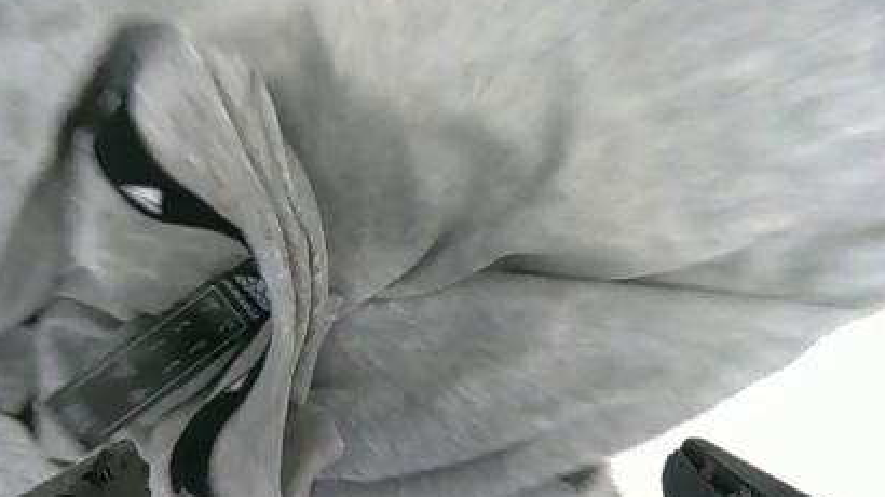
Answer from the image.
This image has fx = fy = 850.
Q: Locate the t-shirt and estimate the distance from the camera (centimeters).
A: 534,167, 20.7 cm
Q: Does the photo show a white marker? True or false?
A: False.
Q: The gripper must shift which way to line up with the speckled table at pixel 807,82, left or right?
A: No speckled table in this image.
